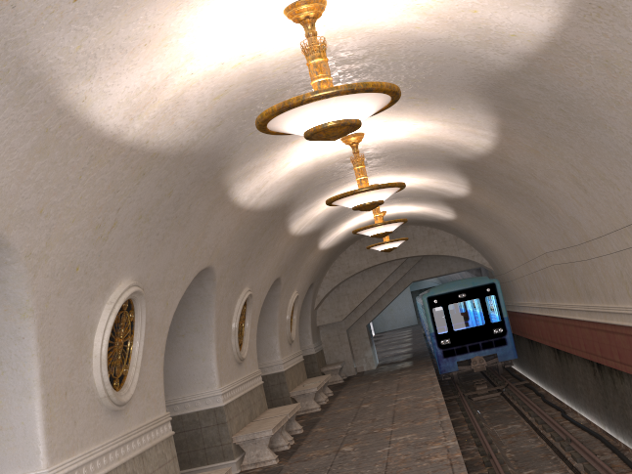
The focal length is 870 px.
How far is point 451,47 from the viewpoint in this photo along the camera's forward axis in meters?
7.13

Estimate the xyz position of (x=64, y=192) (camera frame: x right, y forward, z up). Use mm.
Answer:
(-1773, 6075, 317)

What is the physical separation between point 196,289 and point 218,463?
8.44 ft

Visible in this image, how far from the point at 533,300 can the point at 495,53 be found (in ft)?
42.5

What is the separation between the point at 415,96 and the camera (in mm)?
8966

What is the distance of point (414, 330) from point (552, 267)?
120 feet

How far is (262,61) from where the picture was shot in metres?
6.78

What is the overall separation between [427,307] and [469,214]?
603 cm

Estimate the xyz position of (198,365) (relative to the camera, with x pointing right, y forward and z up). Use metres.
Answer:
(-1.71, 12.58, -1.86)

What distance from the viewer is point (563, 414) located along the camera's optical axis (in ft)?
56.4

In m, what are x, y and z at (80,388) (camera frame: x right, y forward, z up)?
(-2.01, 7.41, -1.30)

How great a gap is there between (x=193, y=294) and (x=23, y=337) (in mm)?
5655

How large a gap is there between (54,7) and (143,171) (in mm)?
2899

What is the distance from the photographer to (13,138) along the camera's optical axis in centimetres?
502

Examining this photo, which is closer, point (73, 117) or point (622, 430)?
point (73, 117)

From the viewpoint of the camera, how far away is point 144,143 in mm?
6762

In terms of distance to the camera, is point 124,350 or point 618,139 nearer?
point 618,139

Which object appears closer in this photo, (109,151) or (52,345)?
(109,151)

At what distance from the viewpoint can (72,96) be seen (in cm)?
527

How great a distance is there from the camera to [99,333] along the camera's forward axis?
7711 mm

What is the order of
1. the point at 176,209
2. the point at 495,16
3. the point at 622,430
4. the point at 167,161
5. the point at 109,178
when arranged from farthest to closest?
the point at 622,430
the point at 176,209
the point at 167,161
the point at 109,178
the point at 495,16

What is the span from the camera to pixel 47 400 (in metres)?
6.73

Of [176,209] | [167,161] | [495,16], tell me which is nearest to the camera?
[495,16]
